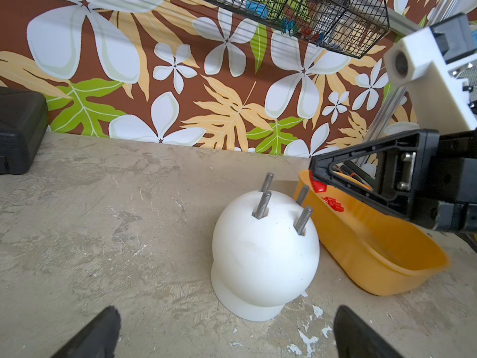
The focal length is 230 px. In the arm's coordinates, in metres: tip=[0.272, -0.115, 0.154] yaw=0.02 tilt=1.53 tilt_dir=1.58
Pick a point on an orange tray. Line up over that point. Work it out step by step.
Orange tray: pixel (397, 268)
Spot straight below the gripper: below the picture
Error right in the picture ≈ 0.241 m
Error up in the picture ≈ 0.152 m
Picture right, in the arm's axes = (cos(yaw), sin(yaw)) = (cos(0.02), sin(0.02)) = (1.000, 0.020)
Picture up, in the arm's axes = (-sin(yaw), cos(yaw)) = (-0.020, 1.000)
Move = error right × picture right + error up × picture up = 0.241 × (1.000, 0.020) + 0.152 × (-0.020, 1.000) = (0.238, 0.157) m
Goal = tip + move = (0.272, -0.115) + (0.238, 0.157) = (0.510, 0.042) m
Length of the move = √(0.238² + 0.157²) = 0.285 m
Lined up to begin with (within 0.02 m)? 0.285 ≥ 0.02, so no
